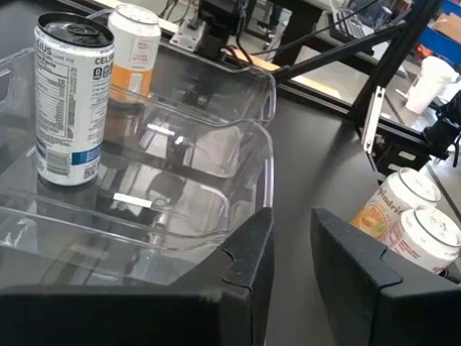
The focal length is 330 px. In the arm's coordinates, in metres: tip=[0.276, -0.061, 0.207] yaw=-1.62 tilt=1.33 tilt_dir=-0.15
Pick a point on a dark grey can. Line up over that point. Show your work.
Dark grey can: at (72, 98)
Where the gripper would land: below the picture
Offset right in the picture ≈ -0.144 m
Offset up in the picture ≈ 0.169 m
Picture right, in the arm's axes = (cos(yaw), sin(yaw)) = (cos(-1.62), sin(-1.62)) = (-0.049, -0.999)
Picture up, in the arm's axes = (-sin(yaw), cos(yaw)) = (0.999, -0.049)
Move = offset right × picture right + offset up × picture up = -0.144 × (-0.049, -0.999) + 0.169 × (0.999, -0.049) = (0.176, 0.136) m
Target = tip + move = (0.276, -0.061) + (0.176, 0.136) = (0.452, 0.075) m
Length of the move = √(0.176² + 0.136²) = 0.222 m
Lined up to begin with (within 0.02 m)? 0.222 ≥ 0.02, so no
